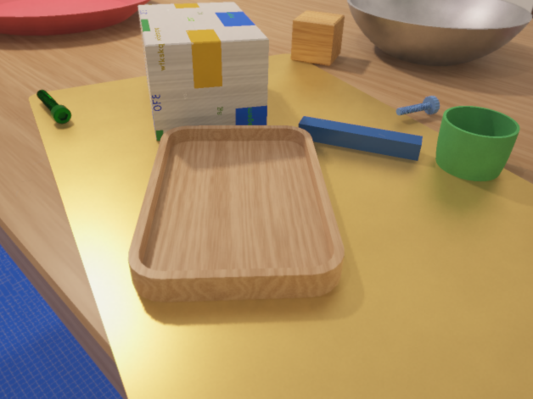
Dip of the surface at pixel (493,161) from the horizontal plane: 86°
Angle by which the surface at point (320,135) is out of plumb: 0°
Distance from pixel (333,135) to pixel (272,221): 4 inches
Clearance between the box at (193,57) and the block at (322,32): 3 inches
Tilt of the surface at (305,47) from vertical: 0°
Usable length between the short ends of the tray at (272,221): 5 inches
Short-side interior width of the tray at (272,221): 3 inches
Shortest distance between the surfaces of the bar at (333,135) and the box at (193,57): 1 inch
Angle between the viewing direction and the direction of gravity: 54°
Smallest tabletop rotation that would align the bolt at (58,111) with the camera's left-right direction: 51°
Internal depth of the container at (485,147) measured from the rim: 1 inch
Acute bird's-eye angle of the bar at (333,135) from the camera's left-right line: 19°
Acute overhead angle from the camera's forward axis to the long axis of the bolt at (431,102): 64°
